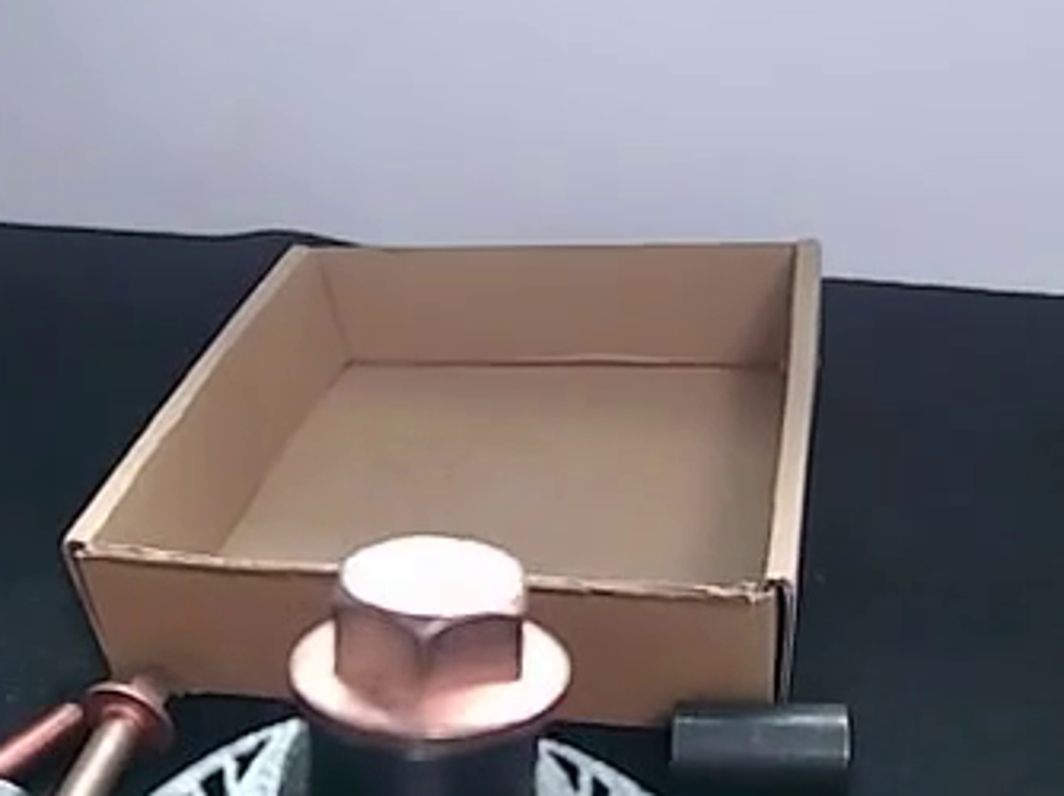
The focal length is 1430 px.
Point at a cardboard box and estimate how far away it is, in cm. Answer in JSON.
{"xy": [597, 412], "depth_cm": 40.8}
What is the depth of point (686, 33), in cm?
44.2
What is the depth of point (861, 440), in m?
0.39
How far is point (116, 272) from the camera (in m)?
0.53
